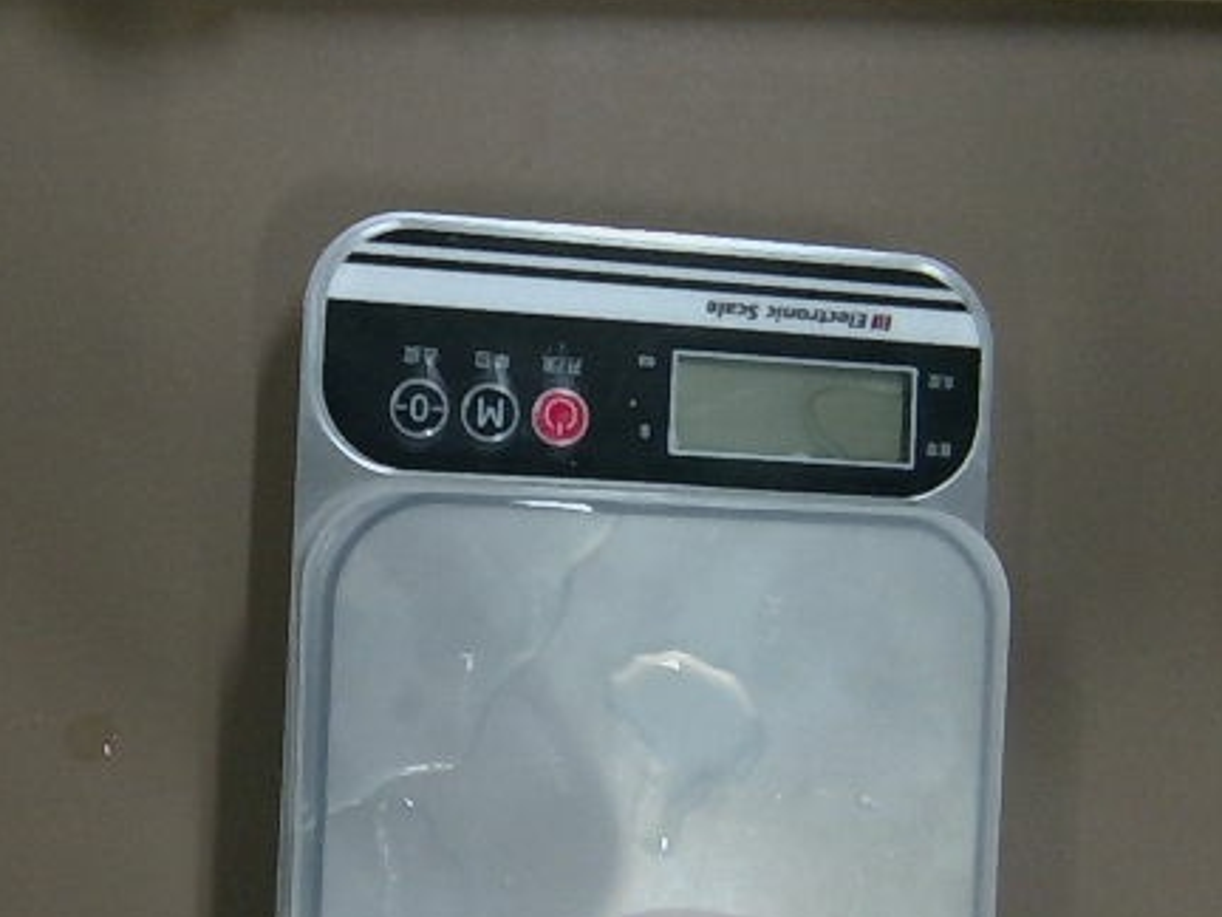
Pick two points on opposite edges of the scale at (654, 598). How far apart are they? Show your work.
Real size: about 14.3 cm
Edge pixels: (290, 706), (999, 737)
Size in the image = sqrt((999 - 290)^2 + (737 - 706)^2) = 710 px
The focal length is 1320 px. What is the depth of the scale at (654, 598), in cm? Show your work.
Depth = focal length * real size / size in the image = 1320 * 14.3 / 710 = 26.6 cm
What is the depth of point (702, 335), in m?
0.271
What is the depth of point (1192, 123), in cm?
31.0
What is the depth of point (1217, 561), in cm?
31.4
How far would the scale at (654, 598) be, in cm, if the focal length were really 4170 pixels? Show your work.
Depth = focal length * real size / size in the image = 4170 * 14.3 / 710 = 84.0 cm
